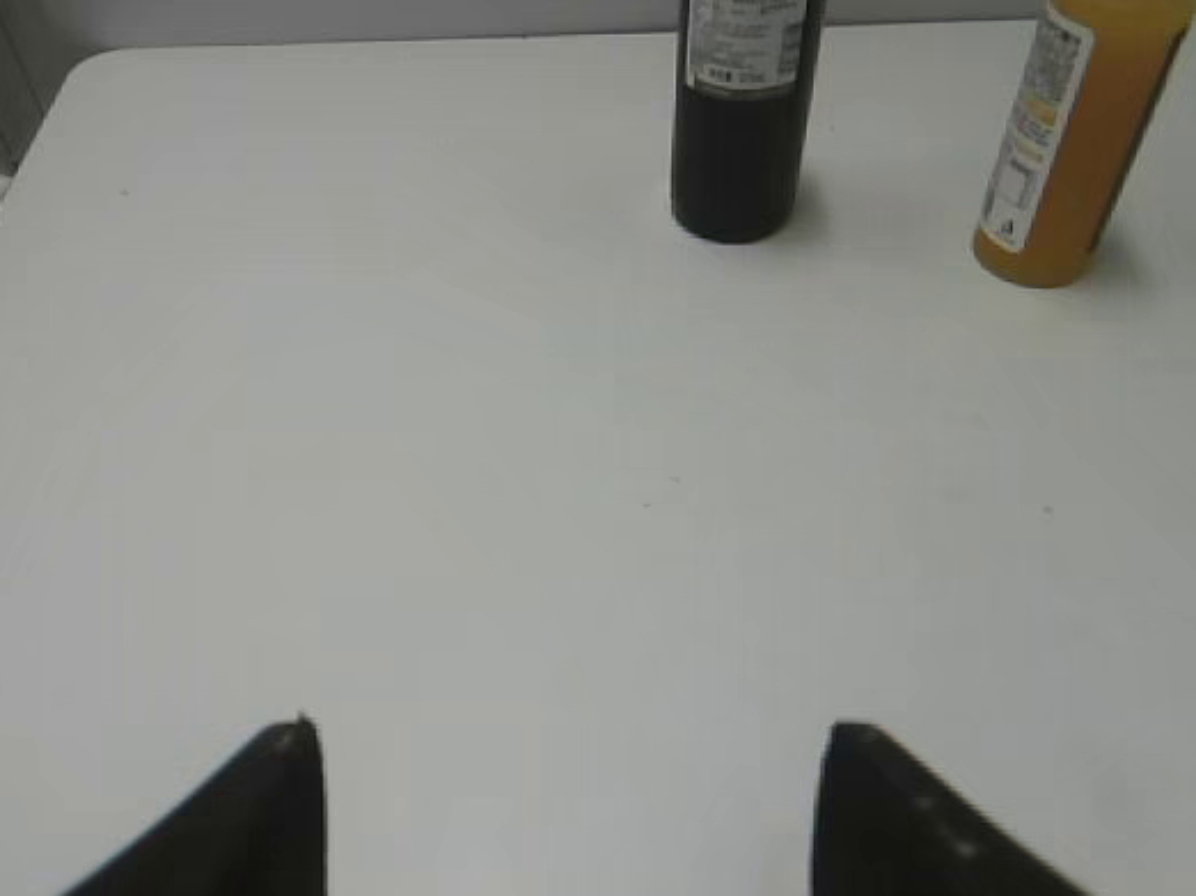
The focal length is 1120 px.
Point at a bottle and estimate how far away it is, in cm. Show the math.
Pixel: (1103, 49)
Edges: (1014, 106), (1138, 147)
Span in pixels = √((1138 - 1014)² + (147 - 106)²) = 131 px
Physical span ≈ 4.6 cm
Distance = focal length · physical span / span in pixels = 1120 · 4.6 / 131 = 39.3 cm
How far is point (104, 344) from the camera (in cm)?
46.5
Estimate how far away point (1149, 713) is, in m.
0.345
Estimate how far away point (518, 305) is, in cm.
47.4
